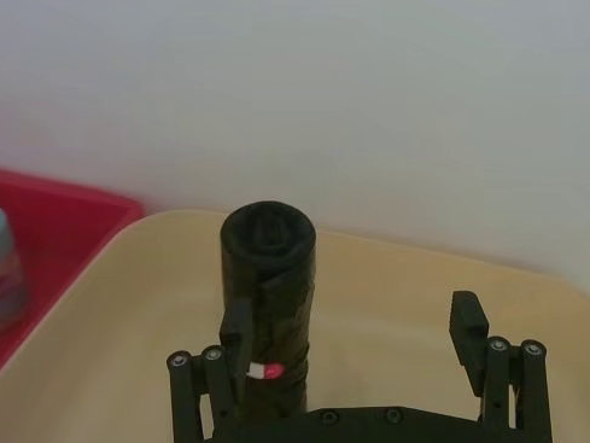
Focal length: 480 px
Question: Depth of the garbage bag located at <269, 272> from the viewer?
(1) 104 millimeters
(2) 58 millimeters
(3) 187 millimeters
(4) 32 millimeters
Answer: 3

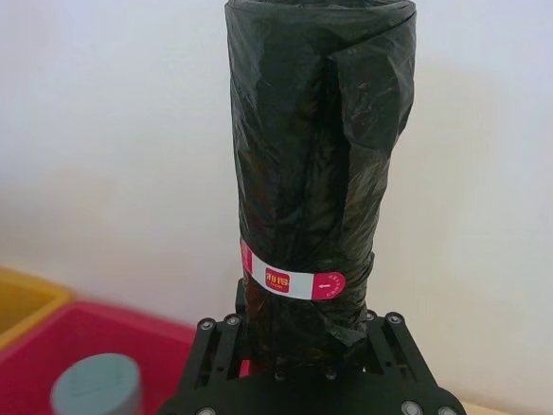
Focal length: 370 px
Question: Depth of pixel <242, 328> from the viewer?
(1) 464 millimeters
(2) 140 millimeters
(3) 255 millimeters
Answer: 2

